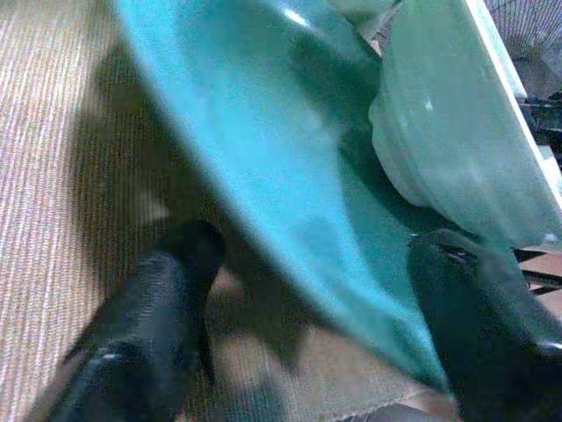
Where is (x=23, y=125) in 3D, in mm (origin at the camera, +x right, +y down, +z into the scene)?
(-77, -26, 104)

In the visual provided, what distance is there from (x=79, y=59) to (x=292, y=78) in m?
0.10

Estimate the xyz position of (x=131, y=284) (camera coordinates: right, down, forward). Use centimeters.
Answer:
(-3.0, 1.4, 6.9)

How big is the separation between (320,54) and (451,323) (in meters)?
0.18

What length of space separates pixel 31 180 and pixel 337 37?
19.2cm

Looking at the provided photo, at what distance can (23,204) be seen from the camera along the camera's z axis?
0.09 metres

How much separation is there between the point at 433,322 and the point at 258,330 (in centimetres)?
5.2

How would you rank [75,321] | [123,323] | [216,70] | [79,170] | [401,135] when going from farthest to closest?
[401,135]
[216,70]
[79,170]
[75,321]
[123,323]

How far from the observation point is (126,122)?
123 mm

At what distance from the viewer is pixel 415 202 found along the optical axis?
6.72 inches

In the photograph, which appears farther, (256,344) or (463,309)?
(256,344)

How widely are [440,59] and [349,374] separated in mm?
113

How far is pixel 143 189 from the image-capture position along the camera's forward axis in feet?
0.37

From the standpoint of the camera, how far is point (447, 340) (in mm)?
78

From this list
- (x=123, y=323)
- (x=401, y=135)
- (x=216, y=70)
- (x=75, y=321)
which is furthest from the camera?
(x=401, y=135)

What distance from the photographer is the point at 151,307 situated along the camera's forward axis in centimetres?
6.6

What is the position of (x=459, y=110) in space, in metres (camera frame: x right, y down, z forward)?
(0.061, -0.036, 0.124)

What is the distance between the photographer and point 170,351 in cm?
6.8

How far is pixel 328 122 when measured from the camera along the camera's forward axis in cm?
17.9

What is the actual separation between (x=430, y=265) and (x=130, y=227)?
0.08 metres

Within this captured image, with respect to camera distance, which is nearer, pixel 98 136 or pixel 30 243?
pixel 30 243

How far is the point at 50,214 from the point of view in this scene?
0.10 metres

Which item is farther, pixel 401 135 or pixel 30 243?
pixel 401 135
